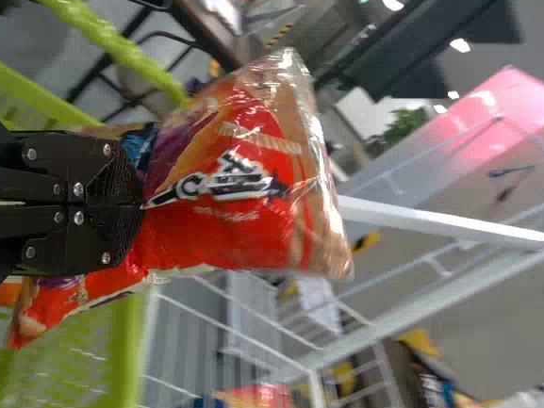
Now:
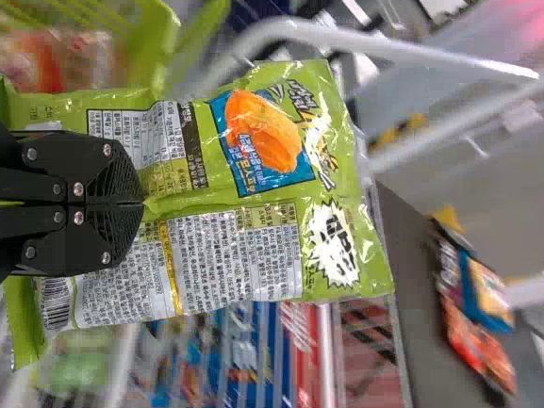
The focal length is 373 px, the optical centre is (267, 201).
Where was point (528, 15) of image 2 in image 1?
[457, 146]
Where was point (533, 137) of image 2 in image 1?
[487, 256]
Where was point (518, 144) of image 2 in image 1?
[475, 263]
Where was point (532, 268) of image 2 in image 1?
[509, 389]
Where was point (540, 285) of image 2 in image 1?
[518, 406]
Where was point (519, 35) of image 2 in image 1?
[452, 162]
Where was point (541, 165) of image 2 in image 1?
[501, 283]
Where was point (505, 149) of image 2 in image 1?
[465, 268]
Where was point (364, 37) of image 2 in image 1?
[376, 208]
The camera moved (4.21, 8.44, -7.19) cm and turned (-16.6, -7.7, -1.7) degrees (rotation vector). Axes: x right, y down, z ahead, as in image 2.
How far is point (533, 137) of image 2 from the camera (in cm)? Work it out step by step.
In image 1: (487, 256)
Lens distortion: small
With the camera's turn undone = (487, 256) rotated by (16.6, 7.7, 1.7) degrees = (560, 155)
Shift in x = 560 - 533 = 27 px
Pixels from centre = 560 - 267 = 293 px
Depth = (focal length · move right - pixels from centre · move ahead) / shift = (373 · 4.21 - 293 · (-7.19)) / 27 = (1570.33 - (-2106.67)) / 27 = 3677 / 27 = 136.2 cm
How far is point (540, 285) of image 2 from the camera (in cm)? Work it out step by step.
In image 1: (518, 406)
Lens distortion: small
With the camera's turn undone = (518, 406) rotated by (16.6, 7.7, 1.7) degrees = (558, 302)
Shift in x = 558 - 540 = 18 px
Pixels from centre = 558 - 267 = 291 px
Depth = (focal length · move right - pixels from centre · move ahead) / shift = (373 · 4.21 - 291 · (-7.19)) / 18 = (1570.33 - (-2092.29)) / 18 = 3662.62 / 18 = 203.5 cm
